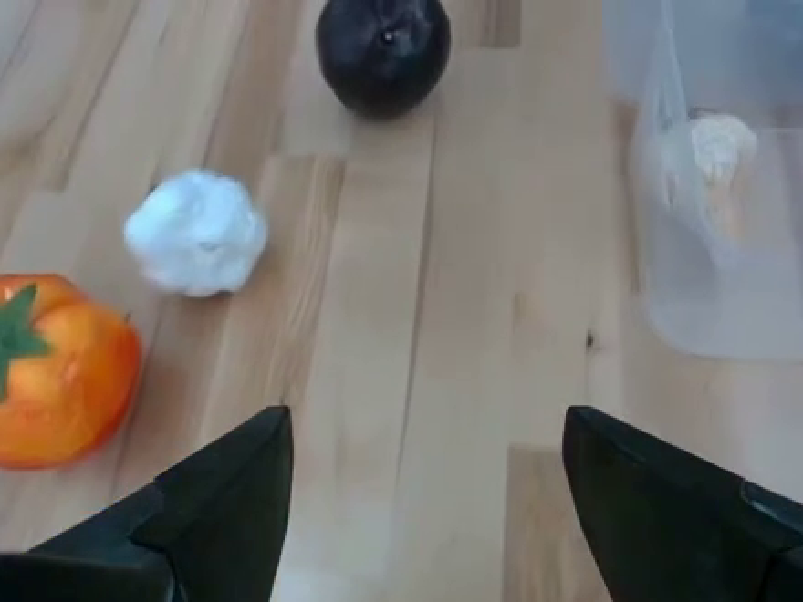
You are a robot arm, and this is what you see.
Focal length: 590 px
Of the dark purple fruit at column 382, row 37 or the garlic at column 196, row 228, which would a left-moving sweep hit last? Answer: the garlic
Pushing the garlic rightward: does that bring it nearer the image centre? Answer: yes
